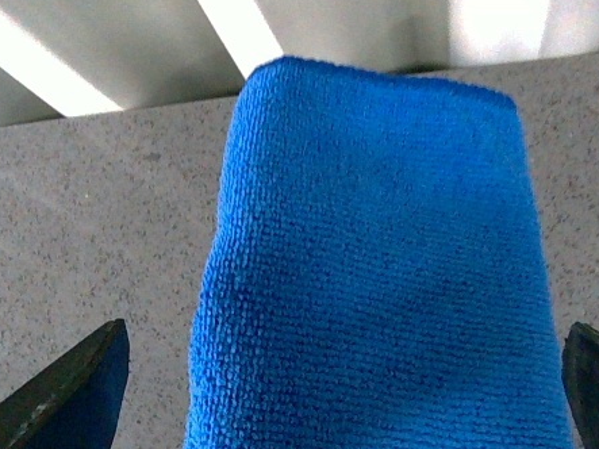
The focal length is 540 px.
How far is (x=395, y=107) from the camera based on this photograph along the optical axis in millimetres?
181

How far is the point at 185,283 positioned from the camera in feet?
1.085

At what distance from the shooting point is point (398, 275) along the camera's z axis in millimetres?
152

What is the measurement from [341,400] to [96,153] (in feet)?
1.062

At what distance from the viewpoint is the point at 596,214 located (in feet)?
0.922

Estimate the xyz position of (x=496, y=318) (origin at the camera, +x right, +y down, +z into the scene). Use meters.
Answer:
(0.056, 0.027, 0.154)

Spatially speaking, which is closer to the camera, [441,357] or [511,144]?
[441,357]

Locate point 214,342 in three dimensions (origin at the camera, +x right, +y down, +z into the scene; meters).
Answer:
(-0.021, 0.029, 0.134)

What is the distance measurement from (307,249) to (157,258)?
0.718 feet

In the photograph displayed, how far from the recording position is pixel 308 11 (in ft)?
0.990

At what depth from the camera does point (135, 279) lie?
343 millimetres

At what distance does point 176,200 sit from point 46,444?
0.293 meters

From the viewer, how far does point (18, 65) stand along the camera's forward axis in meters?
0.355

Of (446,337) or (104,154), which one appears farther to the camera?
(104,154)

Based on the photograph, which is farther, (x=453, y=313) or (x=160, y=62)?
(x=160, y=62)

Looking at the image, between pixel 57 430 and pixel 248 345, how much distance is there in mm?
61

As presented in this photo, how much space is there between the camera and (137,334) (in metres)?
0.326
